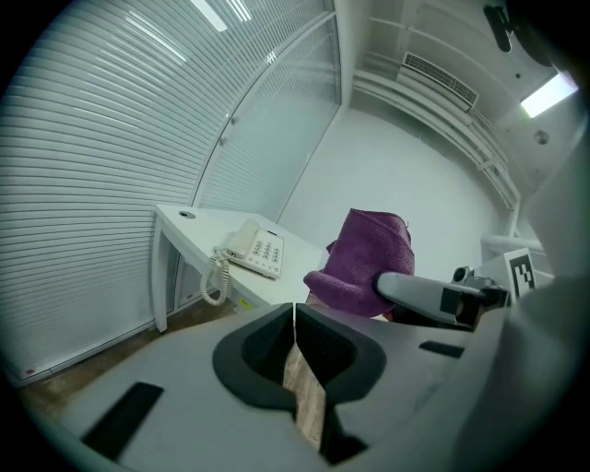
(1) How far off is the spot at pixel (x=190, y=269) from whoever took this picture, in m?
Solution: Depth: 0.718 m.
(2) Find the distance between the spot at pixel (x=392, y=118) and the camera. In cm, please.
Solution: Looks like 130.0 cm.
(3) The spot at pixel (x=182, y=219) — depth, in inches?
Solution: 15.8 in.
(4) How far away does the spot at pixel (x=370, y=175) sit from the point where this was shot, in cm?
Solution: About 137.4 cm.
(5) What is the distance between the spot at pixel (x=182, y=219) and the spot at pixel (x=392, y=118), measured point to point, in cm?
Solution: Estimated: 239.6 cm.
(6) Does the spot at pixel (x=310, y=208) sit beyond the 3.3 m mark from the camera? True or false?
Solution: False.
